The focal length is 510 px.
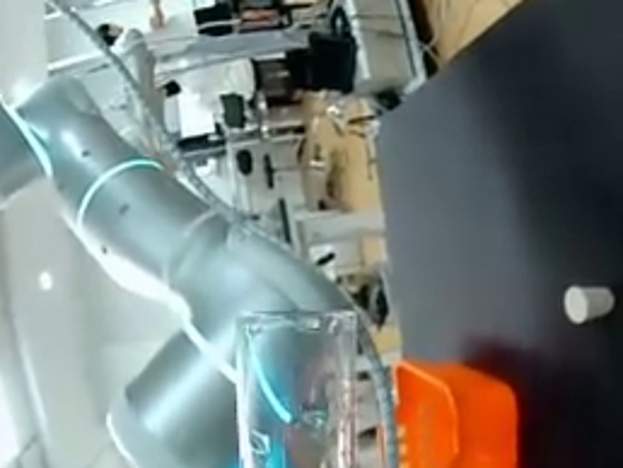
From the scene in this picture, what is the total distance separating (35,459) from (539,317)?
3.830 meters

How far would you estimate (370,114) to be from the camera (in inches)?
94.91

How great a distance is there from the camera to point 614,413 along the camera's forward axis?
0.270 meters

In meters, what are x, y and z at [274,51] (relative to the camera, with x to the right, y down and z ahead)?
(-0.164, -0.897, 2.384)

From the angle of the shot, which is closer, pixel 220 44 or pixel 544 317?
pixel 544 317

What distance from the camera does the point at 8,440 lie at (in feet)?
9.018

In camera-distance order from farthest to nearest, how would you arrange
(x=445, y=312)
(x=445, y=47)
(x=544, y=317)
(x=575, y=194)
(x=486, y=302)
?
(x=445, y=47) > (x=445, y=312) > (x=486, y=302) > (x=544, y=317) > (x=575, y=194)

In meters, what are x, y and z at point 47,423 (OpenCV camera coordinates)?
(-1.997, 1.337, 3.293)

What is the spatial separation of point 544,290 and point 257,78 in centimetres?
419.5

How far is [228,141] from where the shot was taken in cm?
464.6

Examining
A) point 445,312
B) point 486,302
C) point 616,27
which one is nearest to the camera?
point 616,27

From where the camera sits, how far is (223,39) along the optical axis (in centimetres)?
231.1

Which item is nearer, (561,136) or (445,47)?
(561,136)

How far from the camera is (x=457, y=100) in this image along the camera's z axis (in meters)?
0.443

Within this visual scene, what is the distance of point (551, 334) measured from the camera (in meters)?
0.341

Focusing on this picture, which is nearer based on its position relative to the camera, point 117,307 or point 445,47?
point 445,47

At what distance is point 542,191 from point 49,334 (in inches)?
169.59

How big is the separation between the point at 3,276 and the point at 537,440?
3.830 meters

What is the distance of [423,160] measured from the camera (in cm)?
54.0

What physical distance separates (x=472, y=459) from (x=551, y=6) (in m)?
0.342

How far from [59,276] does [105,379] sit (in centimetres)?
123.1

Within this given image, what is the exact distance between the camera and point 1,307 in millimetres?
3235

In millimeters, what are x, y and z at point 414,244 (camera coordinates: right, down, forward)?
(120, 10, 600)
